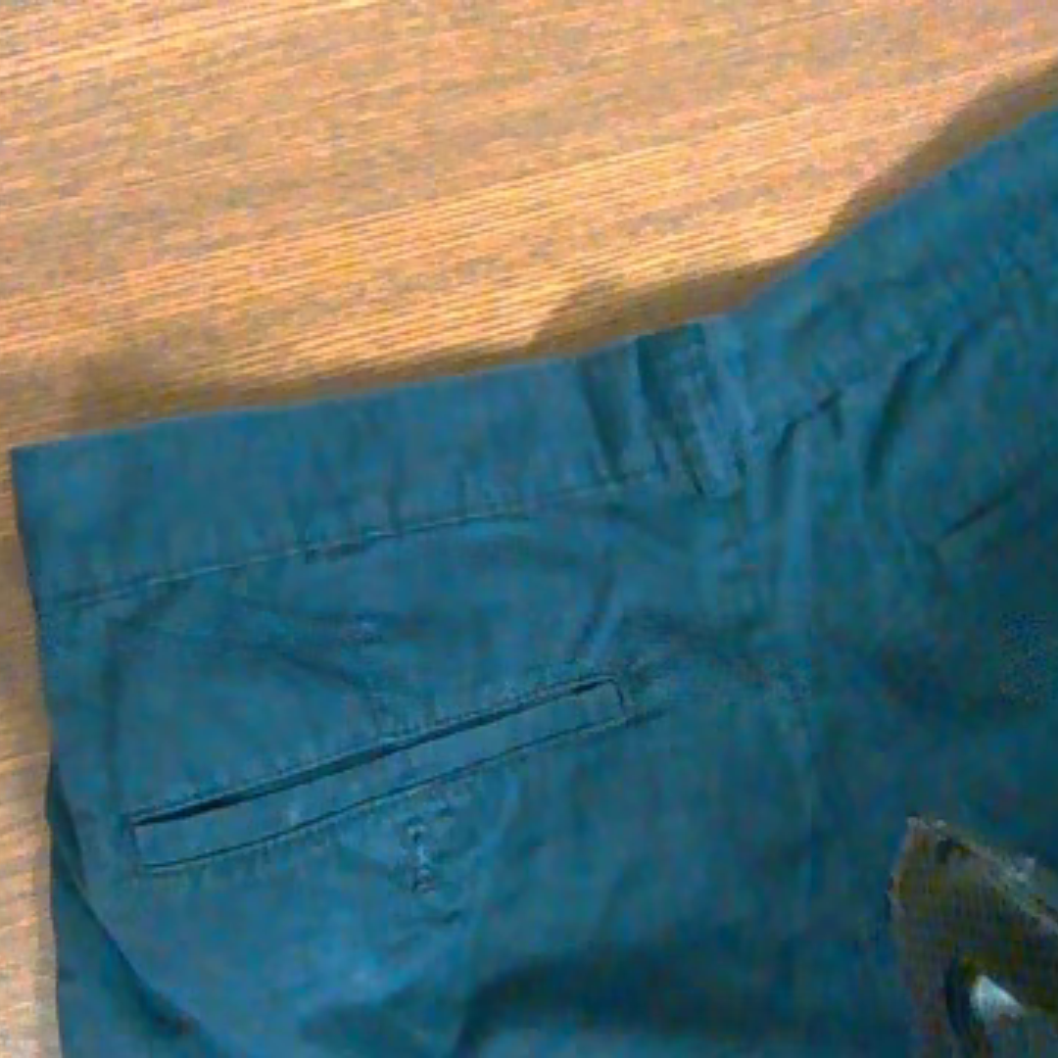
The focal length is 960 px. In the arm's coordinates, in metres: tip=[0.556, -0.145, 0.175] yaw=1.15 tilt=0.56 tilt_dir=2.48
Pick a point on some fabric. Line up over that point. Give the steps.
Fabric: at (536, 645)
Spot straight below the gripper: (343, 702)
Error right in the picture: about 0.055 m
Error up in the picture: about 0.016 m
Picture right, in the arm's axes = (cos(yaw), sin(yaw)) = (cos(1.15), sin(1.15)) = (0.408, 0.913)
Picture up, in the arm's axes = (-sin(yaw), cos(yaw)) = (-0.913, 0.408)
Move = error right * picture right + error up * picture up = 0.055 * (0.408, 0.913) + 0.016 * (-0.913, 0.408) = (0.008, 0.057) m
Target = tip + move = (0.556, -0.145) + (0.008, 0.057) = (0.564, -0.088) m
Length of the move = sqrt(0.008^2 + 0.057^2) = 0.058 m
Lined up to begin with (within 0.02 m)? 0.058 >= 0.02, so no
